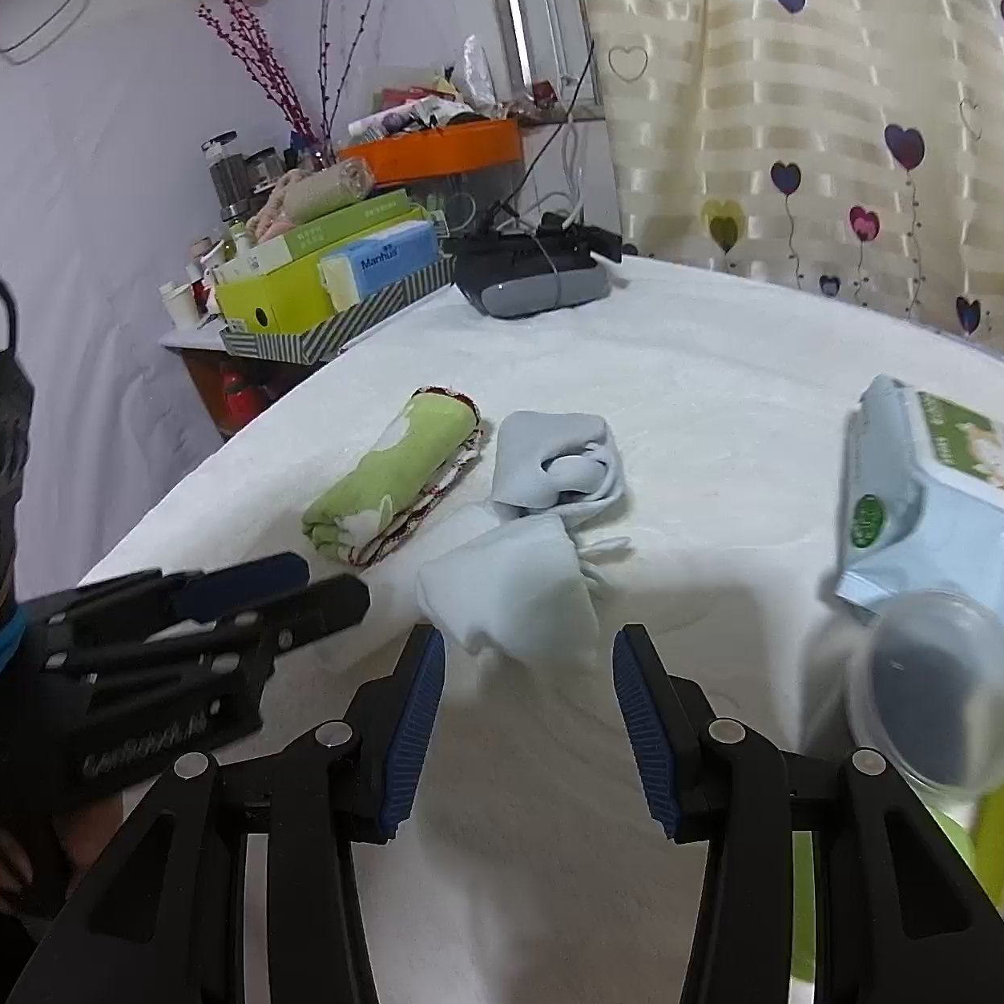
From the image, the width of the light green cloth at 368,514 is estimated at 1.7 inches.
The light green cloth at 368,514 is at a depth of 8.8 inches.
